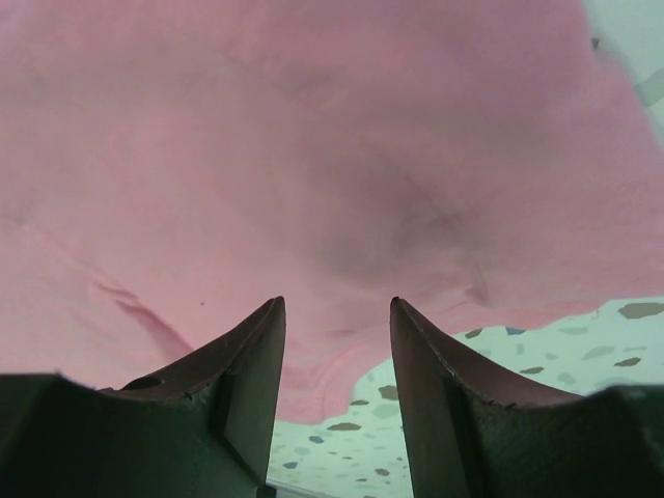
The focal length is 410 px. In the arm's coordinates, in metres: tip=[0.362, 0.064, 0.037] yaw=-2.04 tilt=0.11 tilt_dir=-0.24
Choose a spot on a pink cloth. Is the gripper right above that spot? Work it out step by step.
Pink cloth: at (213, 158)
Where the gripper would land: (338, 251)
Error right in the image ≈ -0.043 m
Error up in the image ≈ 0.043 m
Image right, in the arm's axes = (cos(yaw), sin(yaw)) = (cos(-2.04), sin(-2.04)) = (-0.452, -0.892)
Image up, in the arm's axes = (-sin(yaw), cos(yaw)) = (0.892, -0.452)
Move = error right × image right + error up × image up = -0.043 × (-0.452, -0.892) + 0.043 × (0.892, -0.452) = (0.058, 0.019) m
Target = tip + move = (0.362, 0.064) + (0.058, 0.019) = (0.420, 0.083) m
Length of the move = √(0.058² + 0.019²) = 0.061 m
Lined up (within 0.02 m)? 0.061 ≥ 0.02, so no
